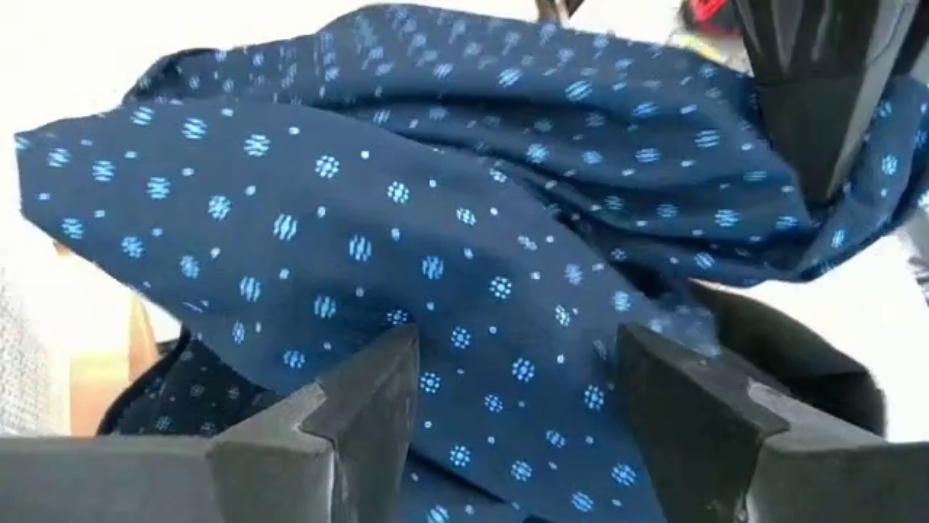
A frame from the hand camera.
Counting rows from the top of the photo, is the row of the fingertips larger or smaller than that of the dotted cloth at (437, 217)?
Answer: Larger
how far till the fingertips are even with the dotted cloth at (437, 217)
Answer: About 11 millimetres
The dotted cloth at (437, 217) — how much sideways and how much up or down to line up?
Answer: 18 millimetres to the left; 27 millimetres up
